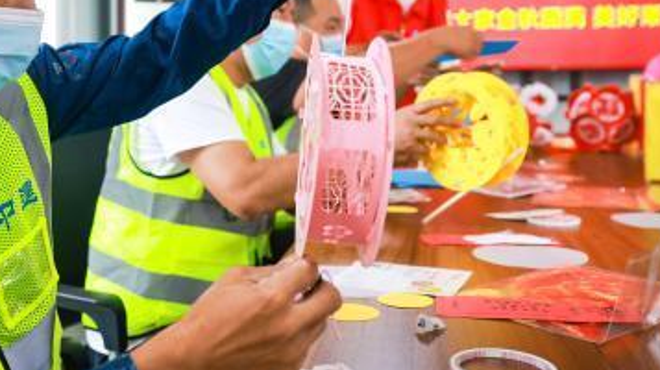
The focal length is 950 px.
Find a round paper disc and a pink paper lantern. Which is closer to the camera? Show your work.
Round paper disc: at (531, 256), depth ~ 118.8 cm
Pink paper lantern: at (346, 150), depth ~ 74.7 cm
Comparison: 74.7 < 118.8
Closer to the camera: pink paper lantern
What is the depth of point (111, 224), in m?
1.43
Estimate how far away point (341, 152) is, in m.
0.75
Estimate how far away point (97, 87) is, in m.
1.06
